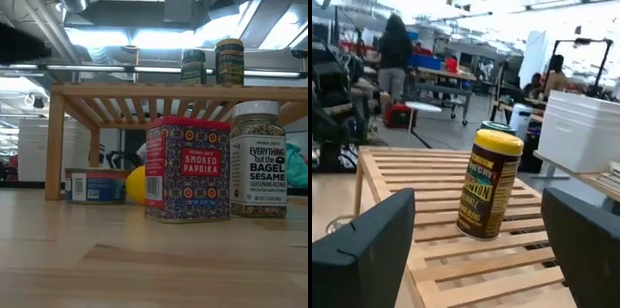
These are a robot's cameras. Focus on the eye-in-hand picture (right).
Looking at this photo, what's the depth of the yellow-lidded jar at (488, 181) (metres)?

0.269

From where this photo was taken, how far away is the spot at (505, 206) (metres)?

0.290

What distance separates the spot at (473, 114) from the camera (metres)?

4.959

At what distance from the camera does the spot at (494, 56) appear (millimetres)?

4493

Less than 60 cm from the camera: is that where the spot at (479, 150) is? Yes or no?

yes

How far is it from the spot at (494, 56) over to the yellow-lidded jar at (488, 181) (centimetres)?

454.3

